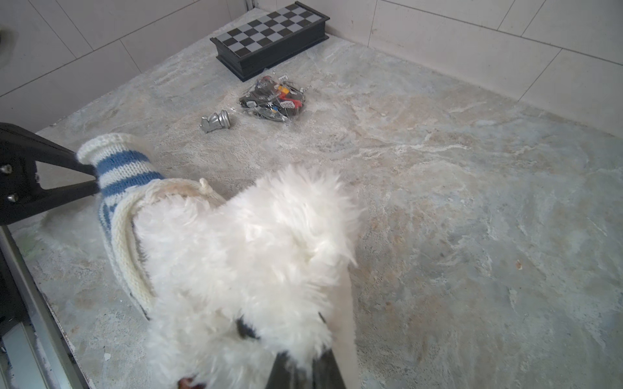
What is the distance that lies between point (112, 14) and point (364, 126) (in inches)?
23.32

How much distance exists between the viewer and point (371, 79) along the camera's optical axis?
1.484ft

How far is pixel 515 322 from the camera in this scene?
0.24m

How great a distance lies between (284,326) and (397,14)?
0.61 metres

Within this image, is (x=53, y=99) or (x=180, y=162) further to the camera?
(x=53, y=99)

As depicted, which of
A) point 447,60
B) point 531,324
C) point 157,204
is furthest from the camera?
point 447,60

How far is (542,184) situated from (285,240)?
42.3 cm

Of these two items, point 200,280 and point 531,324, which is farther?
point 531,324

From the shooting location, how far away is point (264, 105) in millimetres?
382

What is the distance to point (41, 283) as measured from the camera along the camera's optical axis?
0.952 feet

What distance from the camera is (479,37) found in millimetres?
402

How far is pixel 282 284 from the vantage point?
84 millimetres

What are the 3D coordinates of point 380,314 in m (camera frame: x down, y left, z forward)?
(0.112, -0.092, 0.250)

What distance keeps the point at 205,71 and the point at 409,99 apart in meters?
0.45

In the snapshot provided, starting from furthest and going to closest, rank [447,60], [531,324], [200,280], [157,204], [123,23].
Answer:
1. [123,23]
2. [447,60]
3. [531,324]
4. [157,204]
5. [200,280]

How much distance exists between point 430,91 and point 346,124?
0.19m

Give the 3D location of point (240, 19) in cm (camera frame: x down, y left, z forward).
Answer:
(-49.5, 16.4, 60.8)

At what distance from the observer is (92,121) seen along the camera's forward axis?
439mm

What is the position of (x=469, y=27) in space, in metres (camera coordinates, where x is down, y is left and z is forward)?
(-0.314, -0.311, 0.404)

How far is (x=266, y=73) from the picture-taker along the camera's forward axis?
1.552 feet

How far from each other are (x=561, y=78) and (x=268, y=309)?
23.16 inches

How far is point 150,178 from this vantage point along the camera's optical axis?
19.7cm
